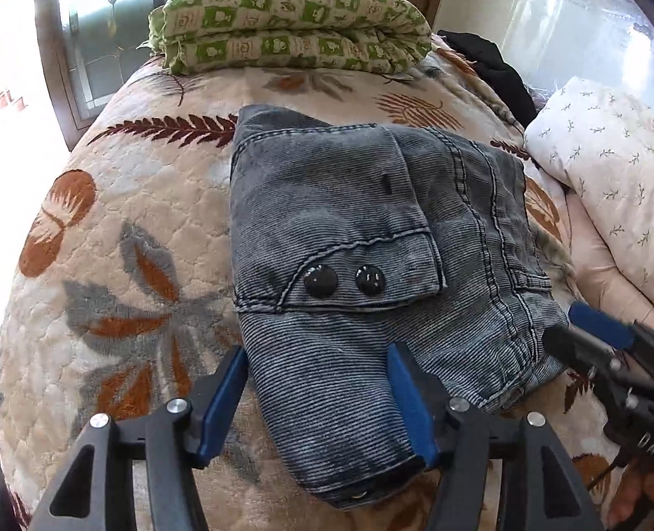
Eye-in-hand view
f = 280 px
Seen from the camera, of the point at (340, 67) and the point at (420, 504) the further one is the point at (340, 67).
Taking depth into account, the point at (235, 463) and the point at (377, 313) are 9.6 centimeters apart.
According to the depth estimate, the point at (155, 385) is 11.3 centimeters from the camera.
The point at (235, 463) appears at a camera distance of 10.1 centimeters.
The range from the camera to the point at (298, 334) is 10.8 centimeters.
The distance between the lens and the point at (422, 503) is 10.0 centimeters.
